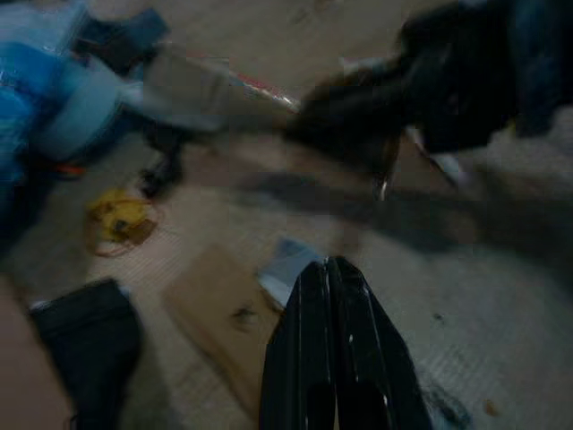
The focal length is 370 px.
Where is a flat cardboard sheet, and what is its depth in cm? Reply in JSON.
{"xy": [225, 328], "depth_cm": 18.1}
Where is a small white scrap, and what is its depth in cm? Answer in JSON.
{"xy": [288, 266], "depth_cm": 19.2}
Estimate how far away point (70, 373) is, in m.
0.155
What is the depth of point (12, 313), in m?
0.182
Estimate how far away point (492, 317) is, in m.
0.179
